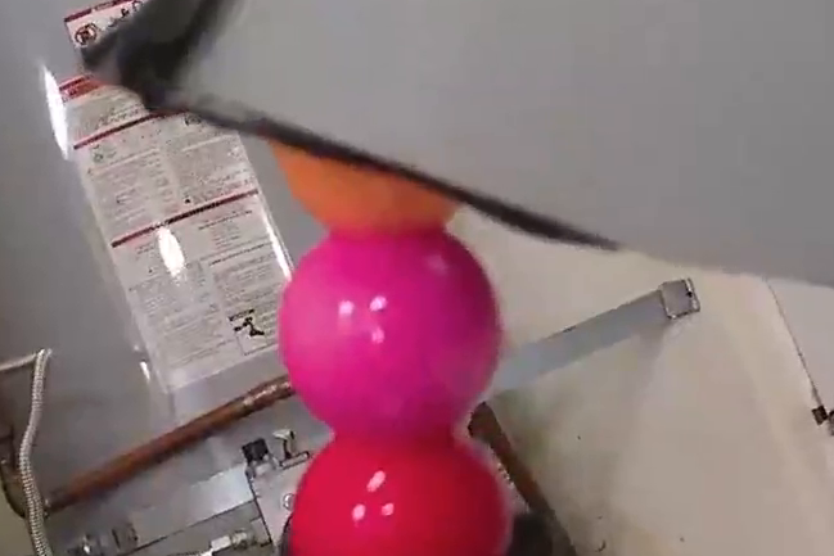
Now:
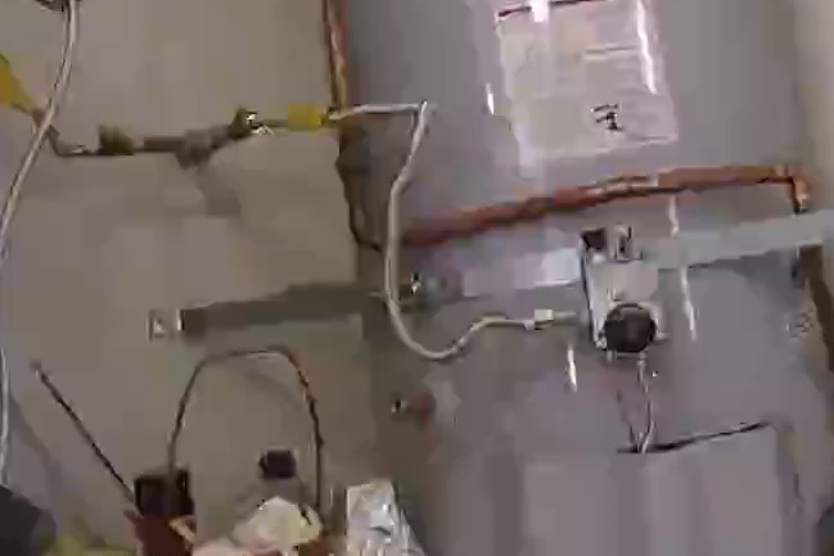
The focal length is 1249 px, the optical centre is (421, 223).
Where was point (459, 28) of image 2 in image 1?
[77, 268]
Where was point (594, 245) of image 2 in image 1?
[257, 457]
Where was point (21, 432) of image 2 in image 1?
out of view
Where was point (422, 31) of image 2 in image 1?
[39, 277]
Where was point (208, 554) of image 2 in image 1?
out of view
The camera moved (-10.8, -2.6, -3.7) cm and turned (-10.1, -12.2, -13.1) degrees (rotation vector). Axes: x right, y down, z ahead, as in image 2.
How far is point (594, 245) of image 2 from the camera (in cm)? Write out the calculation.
Same point in image 1: (257, 457)
Lens distortion: small
Corrected for the turn = (257, 457) rotated by (10.1, 12.2, 13.1) degrees = (500, 222)
Parallax in x = 500 - 594 = -94 px
Pixels from centre = 500 - 421 = 79 px
Depth = (focal length * move right - pixels from centre * move ahead) / parallax = (1249 * (-10.8) - 79 * (-3.7)) / (-94) = (-13489.2 - (-292.3)) / (-94) = -13196.9 / (-94) = 140.4 cm
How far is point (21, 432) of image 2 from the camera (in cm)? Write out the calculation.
Same point in image 1: out of view, so can't triangulate
Depth ~ 171.7 cm
